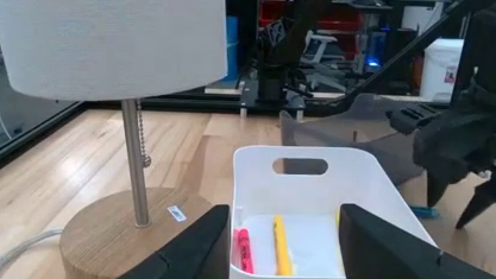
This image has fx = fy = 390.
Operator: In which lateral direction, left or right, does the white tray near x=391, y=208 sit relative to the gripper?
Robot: right
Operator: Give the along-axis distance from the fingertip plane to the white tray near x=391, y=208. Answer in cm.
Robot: 19.4
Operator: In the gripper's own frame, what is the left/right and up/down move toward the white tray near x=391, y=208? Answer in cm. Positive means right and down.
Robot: [10.6, 9.5]
